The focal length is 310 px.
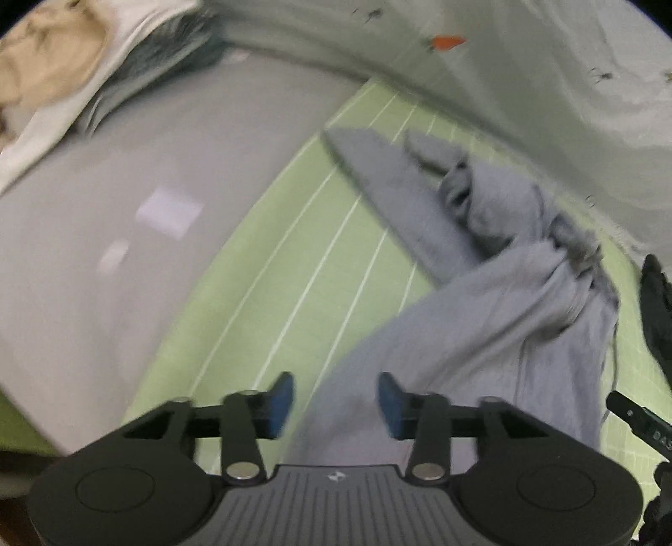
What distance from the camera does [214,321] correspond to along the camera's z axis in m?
0.211

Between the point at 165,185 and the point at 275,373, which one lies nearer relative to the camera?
the point at 275,373

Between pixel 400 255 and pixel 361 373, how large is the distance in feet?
0.407

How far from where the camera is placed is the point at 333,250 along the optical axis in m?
0.266

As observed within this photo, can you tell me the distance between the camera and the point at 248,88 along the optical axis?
0.367 m

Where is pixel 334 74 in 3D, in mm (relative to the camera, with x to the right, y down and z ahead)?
(-2, -406, 446)

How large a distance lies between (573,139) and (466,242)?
15.65 inches

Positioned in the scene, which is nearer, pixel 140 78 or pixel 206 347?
pixel 206 347

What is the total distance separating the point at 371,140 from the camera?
355 millimetres

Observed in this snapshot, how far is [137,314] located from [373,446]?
0.193 m

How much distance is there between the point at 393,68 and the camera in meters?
0.424

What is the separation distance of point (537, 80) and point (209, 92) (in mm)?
521

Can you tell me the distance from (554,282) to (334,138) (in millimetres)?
289

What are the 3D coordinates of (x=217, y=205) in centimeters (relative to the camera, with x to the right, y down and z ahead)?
(-10.8, -8.8, 25.9)

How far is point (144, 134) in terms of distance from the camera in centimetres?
28.2

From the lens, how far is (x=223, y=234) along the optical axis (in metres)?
0.247

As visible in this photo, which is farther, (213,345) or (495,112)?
(495,112)

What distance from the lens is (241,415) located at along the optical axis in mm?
83

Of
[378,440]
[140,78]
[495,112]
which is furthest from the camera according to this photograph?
[495,112]

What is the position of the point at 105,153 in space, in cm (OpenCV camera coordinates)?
(-26.9, -17.2, 25.6)

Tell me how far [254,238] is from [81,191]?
0.211 metres

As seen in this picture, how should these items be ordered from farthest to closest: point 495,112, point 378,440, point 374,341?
point 495,112, point 374,341, point 378,440

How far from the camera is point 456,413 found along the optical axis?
0.284ft
